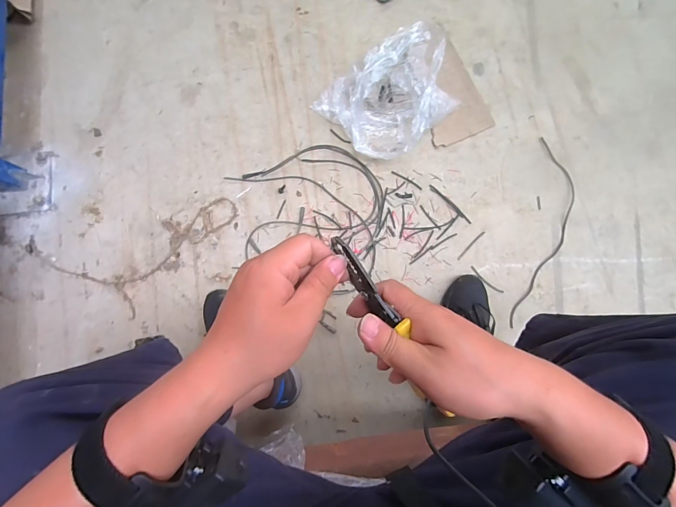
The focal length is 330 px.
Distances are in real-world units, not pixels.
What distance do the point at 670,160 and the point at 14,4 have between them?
1.607m

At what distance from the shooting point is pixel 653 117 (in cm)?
82.2

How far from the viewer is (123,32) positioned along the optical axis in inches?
31.75

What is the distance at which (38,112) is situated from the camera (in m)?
0.780

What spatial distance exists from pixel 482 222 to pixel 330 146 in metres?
0.401

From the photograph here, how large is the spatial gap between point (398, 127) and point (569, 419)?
2.320 ft

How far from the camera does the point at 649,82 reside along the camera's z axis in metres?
0.816

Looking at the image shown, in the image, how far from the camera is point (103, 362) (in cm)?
39.4

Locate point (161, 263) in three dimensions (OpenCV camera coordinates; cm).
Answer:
(-39.6, 2.1, 73.5)

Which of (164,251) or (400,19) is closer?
(164,251)

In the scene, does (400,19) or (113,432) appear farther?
(400,19)

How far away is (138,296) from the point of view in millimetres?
726

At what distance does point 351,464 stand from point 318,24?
0.950m

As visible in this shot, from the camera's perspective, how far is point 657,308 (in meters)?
0.775

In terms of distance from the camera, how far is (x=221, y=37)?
31.60 inches

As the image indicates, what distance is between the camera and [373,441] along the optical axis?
0.583m

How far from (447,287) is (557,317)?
292 millimetres

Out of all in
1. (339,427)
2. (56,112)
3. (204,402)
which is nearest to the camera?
(204,402)

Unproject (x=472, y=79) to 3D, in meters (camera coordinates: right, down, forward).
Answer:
(0.335, -0.433, 0.816)

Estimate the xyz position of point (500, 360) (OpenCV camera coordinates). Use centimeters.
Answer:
(10.5, 6.9, 21.2)

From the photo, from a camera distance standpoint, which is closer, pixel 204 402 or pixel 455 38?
pixel 204 402

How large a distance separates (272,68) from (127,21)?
381 mm

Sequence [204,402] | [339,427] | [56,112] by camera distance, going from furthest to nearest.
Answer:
1. [56,112]
2. [339,427]
3. [204,402]
